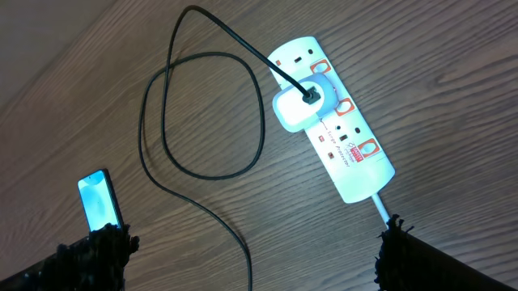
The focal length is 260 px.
1. How far does the white adapter at pixel 328,116 sit to either side of the jaws? Use millimetres.
Approximately 82 mm to the right.
2. What is the forward (approach-axis) distance from the jaw tips to the white adapter at pixel 328,116? Use millimetres.
Approximately 220 mm.
